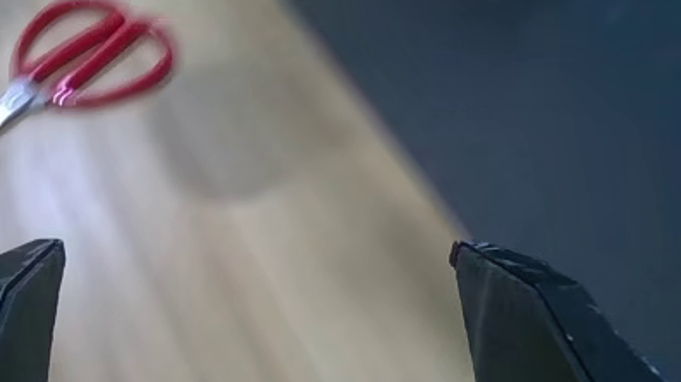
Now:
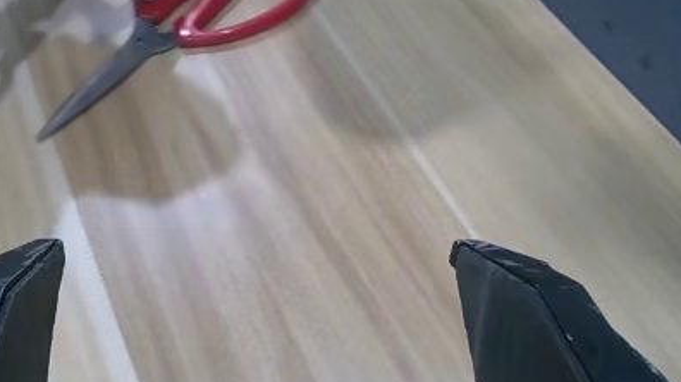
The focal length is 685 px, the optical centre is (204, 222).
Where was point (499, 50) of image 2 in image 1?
[318, 132]
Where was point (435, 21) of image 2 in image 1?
[270, 104]
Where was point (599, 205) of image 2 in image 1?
[381, 264]
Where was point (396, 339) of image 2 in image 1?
[206, 368]
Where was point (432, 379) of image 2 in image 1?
out of view
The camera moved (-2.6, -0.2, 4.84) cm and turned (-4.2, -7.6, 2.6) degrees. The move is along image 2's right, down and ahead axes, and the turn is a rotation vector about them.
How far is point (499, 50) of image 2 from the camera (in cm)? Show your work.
Match in image 1: (318, 132)
Lens distortion: small
With the camera's turn undone = (318, 132) rotated by (4.2, 7.6, -2.6) degrees = (411, 69)
Shift in x = 411 − 499 = -88 px
Pixels from centre = 411 − 204 = 207 px
Depth = (focal length × move right − pixels from centre × move ahead) / shift = (685 × (-2.6) − 207 × 4.84) / (-88) = (-1781 − 1001.88) / (-88) = -2782.88 / (-88) = 31.6 cm
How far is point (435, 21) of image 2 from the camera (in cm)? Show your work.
Match in image 1: (270, 104)
Lens distortion: small
With the camera's turn undone = (270, 104) rotated by (4.2, 7.6, -2.6) degrees = (358, 43)
Shift in x = 358 − 435 = -77 px
Pixels from centre = 358 − 204 = 154 px
Depth = (focal length × move right − pixels from centre × move ahead) / shift = (685 × (-2.6) − 154 × 4.84) / (-77) = (-1781 − 745.36) / (-77) = -2526.36 / (-77) = 32.8 cm
